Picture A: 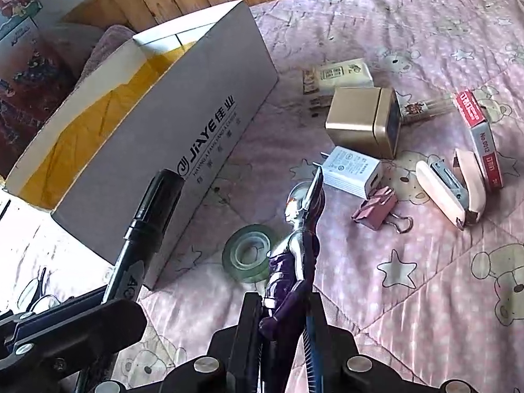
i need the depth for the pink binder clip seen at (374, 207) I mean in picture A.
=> 23 centimeters
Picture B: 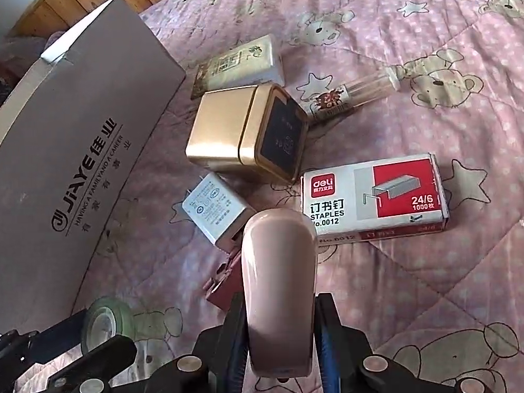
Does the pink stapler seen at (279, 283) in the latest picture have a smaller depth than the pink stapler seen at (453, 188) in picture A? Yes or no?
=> yes
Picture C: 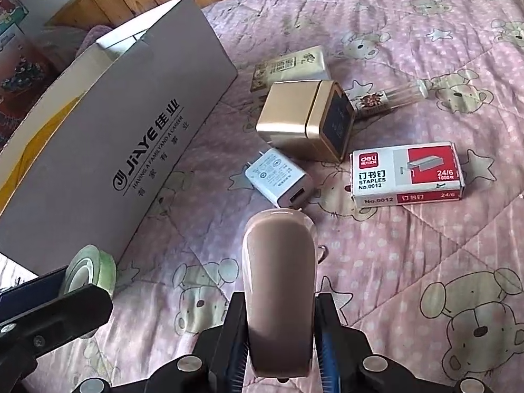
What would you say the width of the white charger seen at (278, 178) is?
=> 3 centimeters
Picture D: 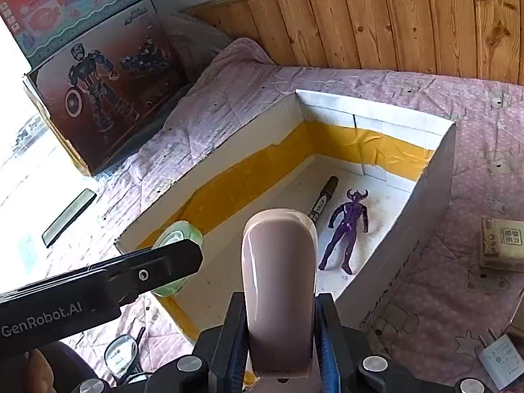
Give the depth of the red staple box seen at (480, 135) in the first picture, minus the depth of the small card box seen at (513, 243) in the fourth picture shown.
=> -10 centimeters
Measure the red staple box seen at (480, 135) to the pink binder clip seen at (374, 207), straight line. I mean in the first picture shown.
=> 9 centimeters
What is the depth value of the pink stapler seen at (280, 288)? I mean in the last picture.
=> 10 centimeters
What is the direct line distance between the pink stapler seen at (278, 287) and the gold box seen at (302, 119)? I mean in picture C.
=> 14 centimeters
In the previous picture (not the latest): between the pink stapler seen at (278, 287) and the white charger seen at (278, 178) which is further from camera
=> the white charger
